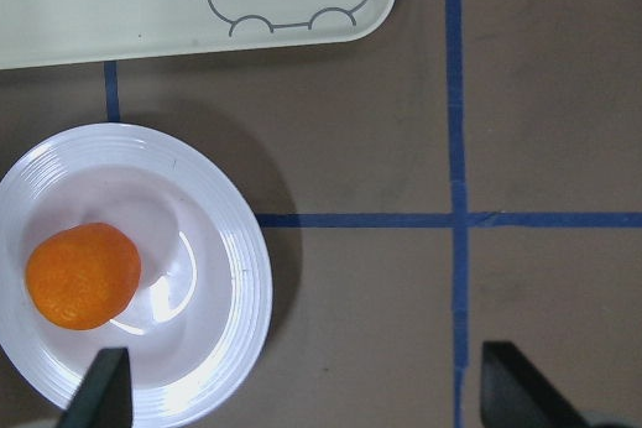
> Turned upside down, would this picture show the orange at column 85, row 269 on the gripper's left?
no
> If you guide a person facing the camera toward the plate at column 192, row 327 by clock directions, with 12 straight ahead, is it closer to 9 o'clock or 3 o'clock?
3 o'clock
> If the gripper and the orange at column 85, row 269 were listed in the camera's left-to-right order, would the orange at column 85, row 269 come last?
no
